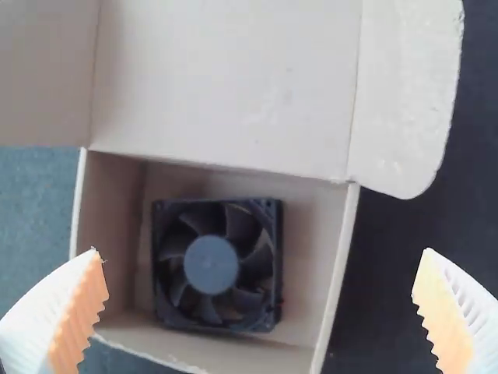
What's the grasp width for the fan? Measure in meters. 0.095 m.
